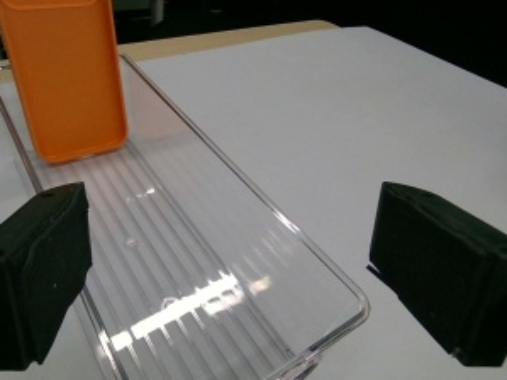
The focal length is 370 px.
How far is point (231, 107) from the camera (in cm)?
39.3
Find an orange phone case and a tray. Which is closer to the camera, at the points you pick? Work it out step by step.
Orange phone case: pixel (56, 31), depth ≈ 25.3 cm
Tray: pixel (217, 306), depth ≈ 22.0 cm
Depths: 22.0 < 25.3
Closer: tray
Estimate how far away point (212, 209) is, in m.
0.28
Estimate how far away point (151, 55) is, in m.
0.50
